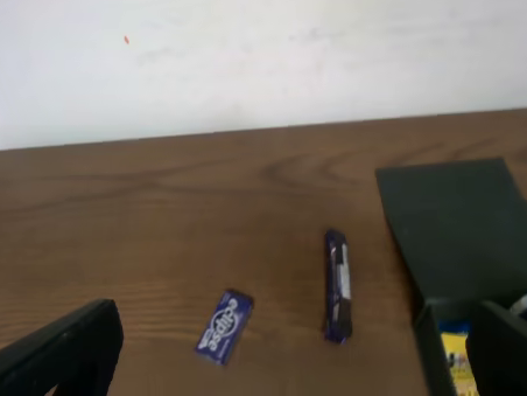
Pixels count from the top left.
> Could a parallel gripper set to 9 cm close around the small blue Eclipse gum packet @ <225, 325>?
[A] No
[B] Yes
[B]
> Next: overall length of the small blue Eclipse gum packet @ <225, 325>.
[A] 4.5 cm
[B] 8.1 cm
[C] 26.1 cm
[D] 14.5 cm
[B]
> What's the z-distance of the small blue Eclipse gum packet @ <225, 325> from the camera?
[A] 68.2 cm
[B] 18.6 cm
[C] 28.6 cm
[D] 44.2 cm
[D]
